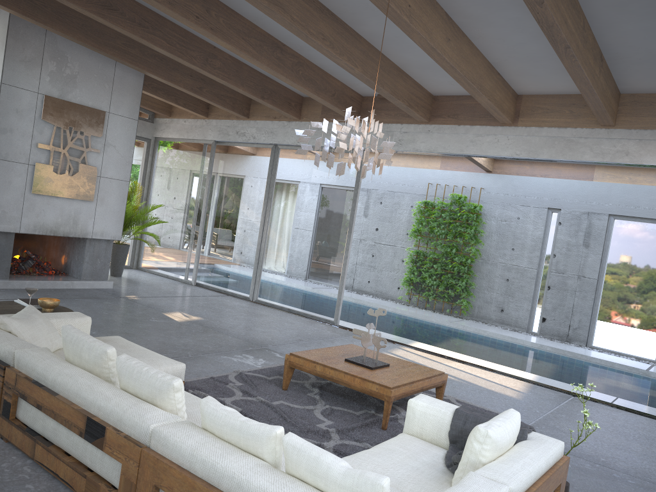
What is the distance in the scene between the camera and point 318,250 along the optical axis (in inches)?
358

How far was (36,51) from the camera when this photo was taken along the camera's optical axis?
24.8ft

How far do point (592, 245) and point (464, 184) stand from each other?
2839 millimetres

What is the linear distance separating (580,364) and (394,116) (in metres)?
4.92

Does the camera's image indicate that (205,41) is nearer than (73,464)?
No

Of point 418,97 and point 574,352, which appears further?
point 574,352

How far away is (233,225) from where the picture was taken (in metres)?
10.3

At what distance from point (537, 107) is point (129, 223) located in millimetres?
7127

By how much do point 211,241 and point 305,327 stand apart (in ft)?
10.5

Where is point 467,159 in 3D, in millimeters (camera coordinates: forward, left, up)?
(11090, -2733, 1695)

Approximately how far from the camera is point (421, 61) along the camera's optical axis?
6.71m

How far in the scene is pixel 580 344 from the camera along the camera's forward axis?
10.5 m

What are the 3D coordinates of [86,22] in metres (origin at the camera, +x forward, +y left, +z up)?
(7.42, 3.15, 2.93)

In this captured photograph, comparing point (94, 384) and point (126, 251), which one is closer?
point (94, 384)

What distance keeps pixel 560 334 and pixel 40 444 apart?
973cm

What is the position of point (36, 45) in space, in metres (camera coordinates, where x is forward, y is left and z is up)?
(7.56, 3.87, 2.66)

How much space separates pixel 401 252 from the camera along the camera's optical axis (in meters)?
12.9

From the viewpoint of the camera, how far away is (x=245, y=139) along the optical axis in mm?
10006

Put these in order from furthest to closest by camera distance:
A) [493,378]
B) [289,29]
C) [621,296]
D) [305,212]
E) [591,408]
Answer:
[621,296] → [305,212] → [493,378] → [591,408] → [289,29]

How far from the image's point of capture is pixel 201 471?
2.37 meters

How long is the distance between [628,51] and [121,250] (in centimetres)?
836

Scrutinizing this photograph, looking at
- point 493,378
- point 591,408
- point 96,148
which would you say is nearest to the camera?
point 591,408

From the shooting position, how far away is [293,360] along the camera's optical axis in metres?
5.04
